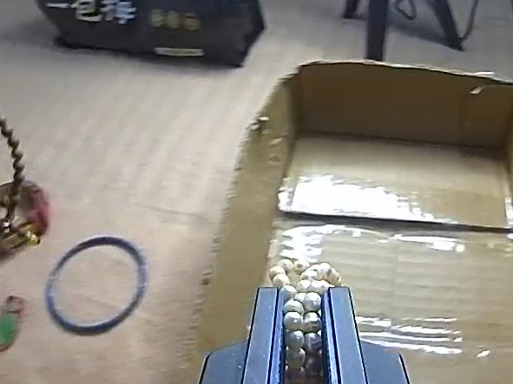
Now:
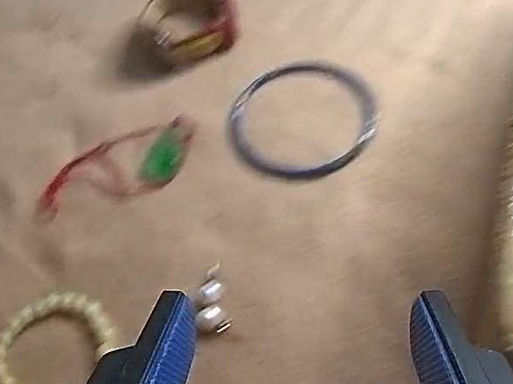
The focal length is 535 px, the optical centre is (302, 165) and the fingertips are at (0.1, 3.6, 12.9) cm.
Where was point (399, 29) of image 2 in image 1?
[171, 190]
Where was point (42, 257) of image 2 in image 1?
out of view
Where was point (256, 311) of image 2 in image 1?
out of view
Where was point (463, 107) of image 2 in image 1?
[212, 254]
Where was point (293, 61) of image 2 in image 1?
[89, 237]
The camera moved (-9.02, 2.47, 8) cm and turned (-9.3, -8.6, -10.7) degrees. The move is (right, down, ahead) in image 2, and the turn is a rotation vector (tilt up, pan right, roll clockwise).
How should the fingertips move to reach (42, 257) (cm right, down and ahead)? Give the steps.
Match in image 1: out of view, so can't triangulate
Depth ≈ 23.1 cm
Right of the camera ≈ -12.4 cm
Down from the camera ≈ 4.4 cm
From the fingertips = (right, down, depth) - fingertips = (-12.4, 4.4, 23.1) - (0.1, 3.6, 12.9) = (-12.5, 0.8, 10.2) cm
Between the fingers? no
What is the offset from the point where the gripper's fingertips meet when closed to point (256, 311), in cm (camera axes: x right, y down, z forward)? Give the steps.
Match in image 1: out of view, so can't triangulate
Depth ≈ 21.0 cm
Right of the camera ≈ -1.9 cm
Down from the camera ≈ 5.9 cm
From the fingertips = (right, down, depth) - fingertips = (-1.9, 5.9, 21.0) - (0.1, 3.6, 12.9) = (-2.0, 2.3, 8.1) cm
Between the fingers? no
